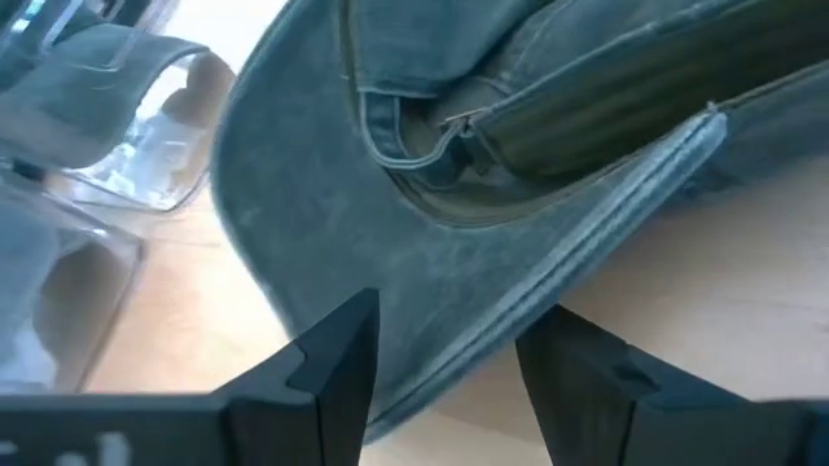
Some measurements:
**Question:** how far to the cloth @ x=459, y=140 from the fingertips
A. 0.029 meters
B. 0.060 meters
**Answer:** B.

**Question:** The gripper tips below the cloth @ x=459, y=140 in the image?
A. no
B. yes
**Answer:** B.

